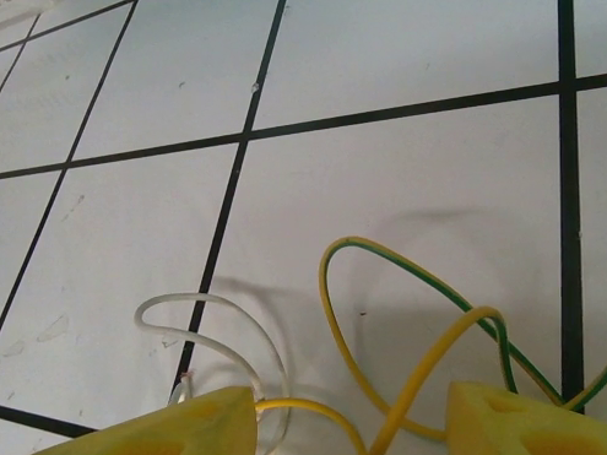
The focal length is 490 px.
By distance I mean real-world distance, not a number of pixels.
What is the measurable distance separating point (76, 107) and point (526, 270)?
0.218 m

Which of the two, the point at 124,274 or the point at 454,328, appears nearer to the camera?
the point at 454,328

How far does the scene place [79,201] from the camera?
20.3 centimetres

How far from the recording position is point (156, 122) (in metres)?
0.198

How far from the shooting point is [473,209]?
11.4cm

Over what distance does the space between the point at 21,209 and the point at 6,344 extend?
0.065m

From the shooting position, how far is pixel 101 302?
0.556ft

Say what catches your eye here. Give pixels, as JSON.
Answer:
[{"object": "cables", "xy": [429, 363]}]

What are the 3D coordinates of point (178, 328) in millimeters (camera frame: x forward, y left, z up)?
(147, 37, -30)

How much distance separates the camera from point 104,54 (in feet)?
0.812

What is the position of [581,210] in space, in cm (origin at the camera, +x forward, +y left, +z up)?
(10.1, -6.0, 0.4)

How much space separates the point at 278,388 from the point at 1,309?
0.137m

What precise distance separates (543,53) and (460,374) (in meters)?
0.085

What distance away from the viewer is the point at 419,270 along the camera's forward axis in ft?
0.375

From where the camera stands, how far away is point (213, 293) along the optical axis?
0.476 feet

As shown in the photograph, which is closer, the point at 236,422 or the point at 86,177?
the point at 236,422

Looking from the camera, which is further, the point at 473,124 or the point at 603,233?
the point at 473,124

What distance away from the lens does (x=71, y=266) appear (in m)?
0.187
